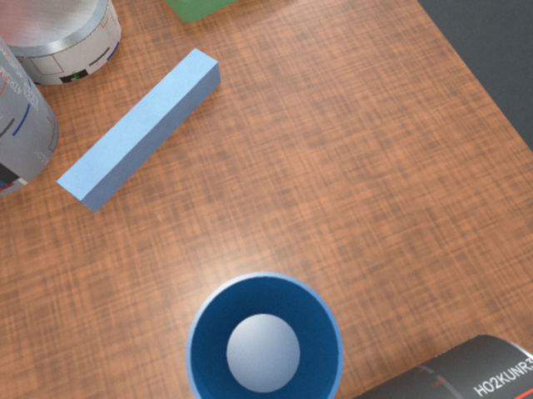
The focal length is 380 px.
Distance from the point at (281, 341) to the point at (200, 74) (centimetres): 16.8 cm
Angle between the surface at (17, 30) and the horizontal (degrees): 0 degrees
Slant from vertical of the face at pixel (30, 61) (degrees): 1 degree
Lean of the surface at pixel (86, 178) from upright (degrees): 90 degrees
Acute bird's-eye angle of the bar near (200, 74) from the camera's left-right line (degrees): 54 degrees
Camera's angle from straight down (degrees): 22 degrees
